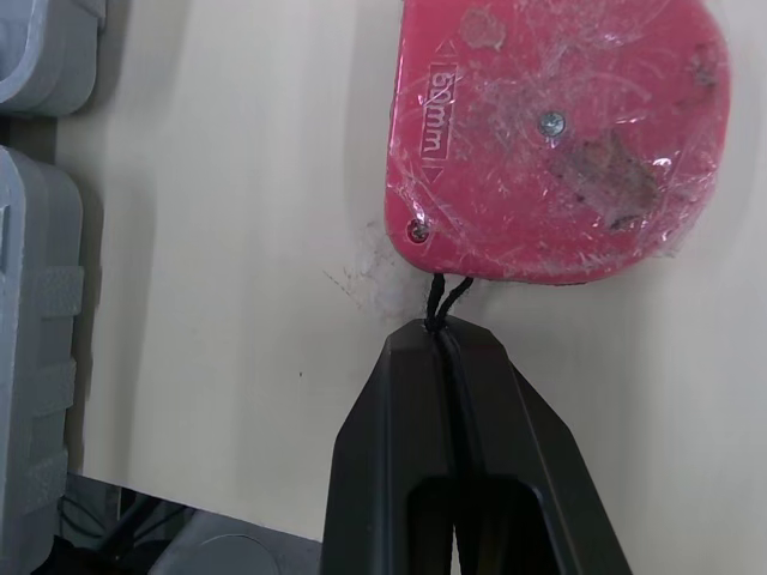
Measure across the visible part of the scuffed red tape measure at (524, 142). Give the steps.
Actual size ≈ 5.5 cm
Endpoints: (390, 142), (723, 142)
Size in the image = 723 − 390 = 333 px
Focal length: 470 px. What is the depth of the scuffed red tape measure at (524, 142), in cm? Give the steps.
Depth = focal length × actual size ÷ size in the image = 470 × 5.5 ÷ 333 = 7.8 cm
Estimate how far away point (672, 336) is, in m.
0.10
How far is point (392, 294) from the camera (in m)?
0.11
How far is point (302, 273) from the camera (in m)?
0.11
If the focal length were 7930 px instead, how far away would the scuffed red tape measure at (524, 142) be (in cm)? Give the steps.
Depth = focal length × actual size ÷ size in the image = 7930 × 5.5 ÷ 333 = 131.0 cm
